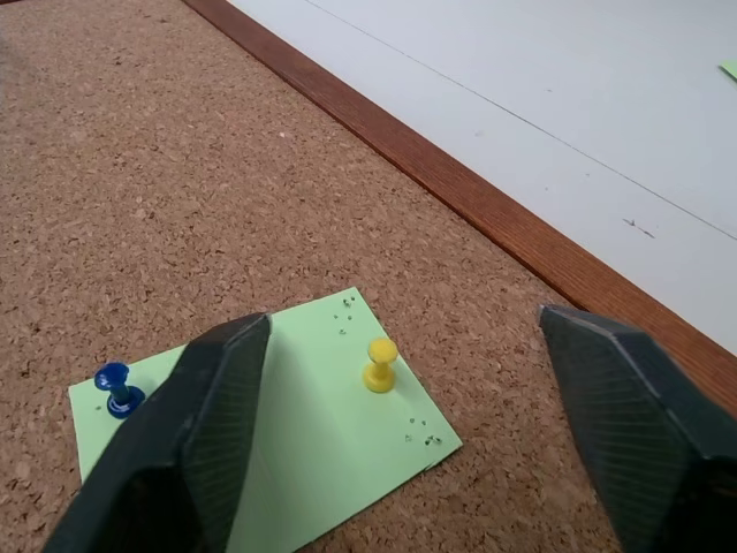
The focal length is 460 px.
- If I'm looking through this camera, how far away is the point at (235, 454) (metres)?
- 0.077 m
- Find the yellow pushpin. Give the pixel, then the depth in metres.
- (380, 363), 0.097 m
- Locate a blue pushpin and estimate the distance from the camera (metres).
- (116, 388), 0.093 m
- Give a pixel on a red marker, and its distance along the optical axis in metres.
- Not in view
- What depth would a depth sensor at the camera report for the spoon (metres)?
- Not in the image
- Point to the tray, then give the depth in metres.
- Not in view
